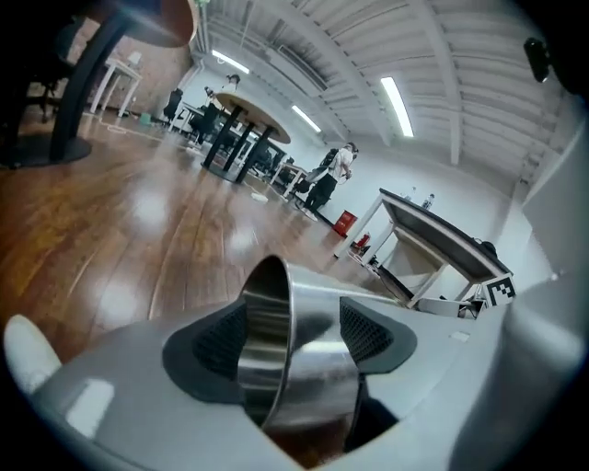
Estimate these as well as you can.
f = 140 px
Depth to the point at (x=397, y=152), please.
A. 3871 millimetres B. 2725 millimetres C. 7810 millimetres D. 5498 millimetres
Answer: B. 2725 millimetres
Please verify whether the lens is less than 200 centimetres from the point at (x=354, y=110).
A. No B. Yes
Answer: A. No
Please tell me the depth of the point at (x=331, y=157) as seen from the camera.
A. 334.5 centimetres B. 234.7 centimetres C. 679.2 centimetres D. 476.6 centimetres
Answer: B. 234.7 centimetres
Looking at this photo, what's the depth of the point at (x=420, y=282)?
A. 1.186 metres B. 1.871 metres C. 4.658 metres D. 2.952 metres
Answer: B. 1.871 metres
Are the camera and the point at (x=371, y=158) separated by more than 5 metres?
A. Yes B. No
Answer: B. No
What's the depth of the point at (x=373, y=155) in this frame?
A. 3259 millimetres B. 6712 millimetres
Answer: A. 3259 millimetres
